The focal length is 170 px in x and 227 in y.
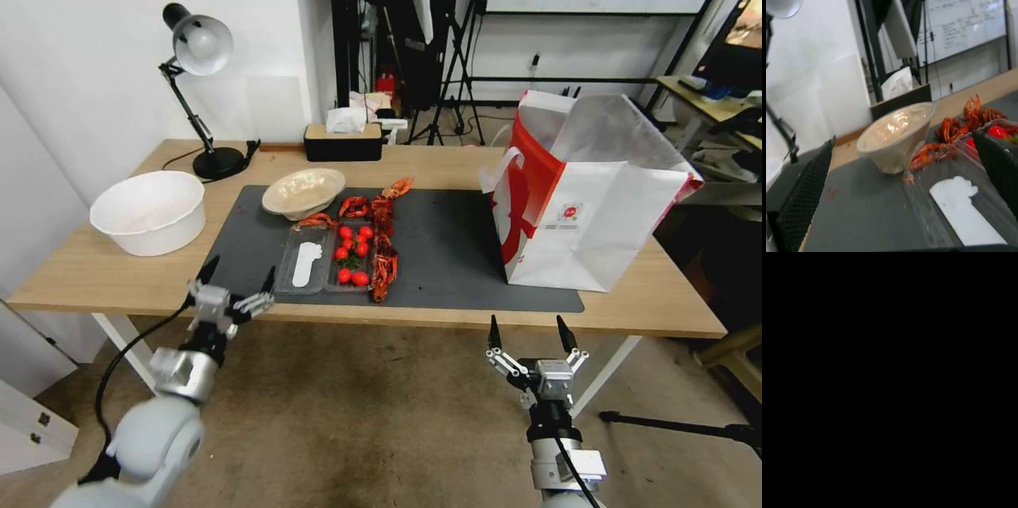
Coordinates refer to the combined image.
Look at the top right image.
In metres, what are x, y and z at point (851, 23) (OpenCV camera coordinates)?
(-0.153, -0.291, 0.637)

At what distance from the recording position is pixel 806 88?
0.64m

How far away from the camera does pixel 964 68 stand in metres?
2.98

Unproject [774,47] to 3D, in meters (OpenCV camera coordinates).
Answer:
(-0.421, -0.212, 0.596)

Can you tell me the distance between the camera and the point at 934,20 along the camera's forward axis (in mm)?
2505

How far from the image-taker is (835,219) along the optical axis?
0.954 ft

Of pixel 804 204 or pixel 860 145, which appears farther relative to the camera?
pixel 860 145

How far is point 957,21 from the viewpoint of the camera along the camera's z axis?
2594 millimetres

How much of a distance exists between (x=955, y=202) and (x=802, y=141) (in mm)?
625

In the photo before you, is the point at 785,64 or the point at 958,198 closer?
the point at 958,198

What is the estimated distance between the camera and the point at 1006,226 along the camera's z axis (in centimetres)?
18.1

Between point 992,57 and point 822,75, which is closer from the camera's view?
point 822,75

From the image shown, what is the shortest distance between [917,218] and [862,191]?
0.14 m

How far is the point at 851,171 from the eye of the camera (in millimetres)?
427

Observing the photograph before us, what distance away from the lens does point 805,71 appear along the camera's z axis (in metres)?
0.63

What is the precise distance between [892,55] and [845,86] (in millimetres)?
1982

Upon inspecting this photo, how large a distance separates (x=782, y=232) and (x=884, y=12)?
3.752ft

